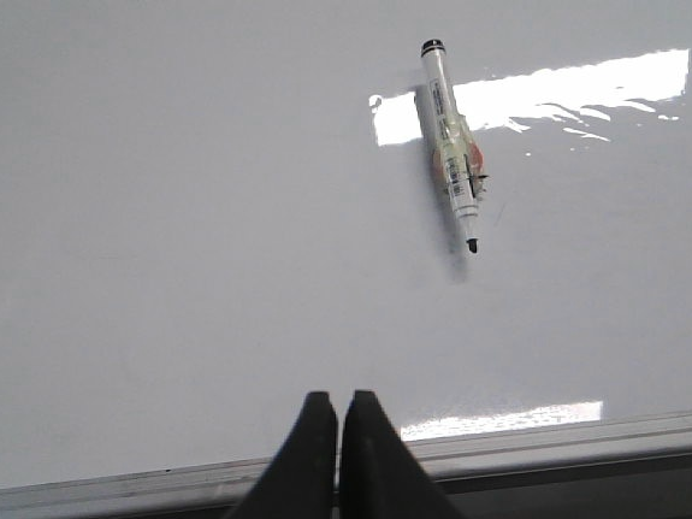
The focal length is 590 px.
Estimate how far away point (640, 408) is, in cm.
31.9
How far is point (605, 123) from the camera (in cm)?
37.5
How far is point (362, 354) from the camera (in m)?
0.329
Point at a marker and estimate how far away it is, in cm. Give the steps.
Pixel: (457, 159)
Opposite edges: (433, 153), (473, 139)
Apparent size = √((473 − 433)² + (153 − 139)²) = 42 px
True size ≈ 2.4 cm
Distance from the camera = focal length × true size ÷ apparent size = 590 × 2.4 ÷ 42 = 33.7 cm
